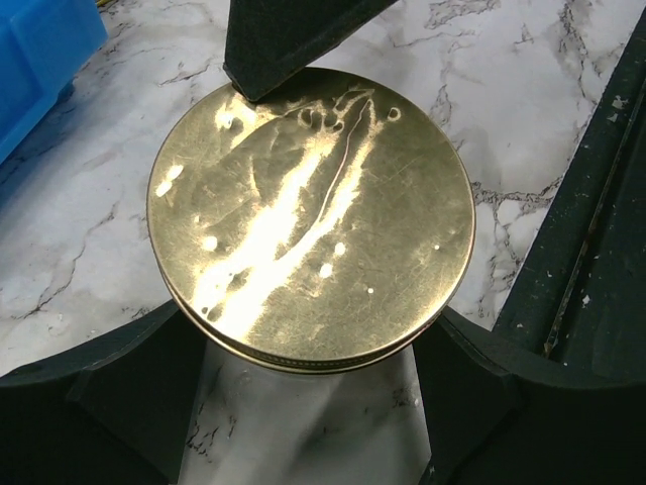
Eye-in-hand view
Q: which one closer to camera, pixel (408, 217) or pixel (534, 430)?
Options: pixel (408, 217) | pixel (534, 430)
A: pixel (534, 430)
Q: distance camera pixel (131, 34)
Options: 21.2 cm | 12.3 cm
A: 21.2 cm
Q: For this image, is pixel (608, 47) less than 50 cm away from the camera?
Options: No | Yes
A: Yes
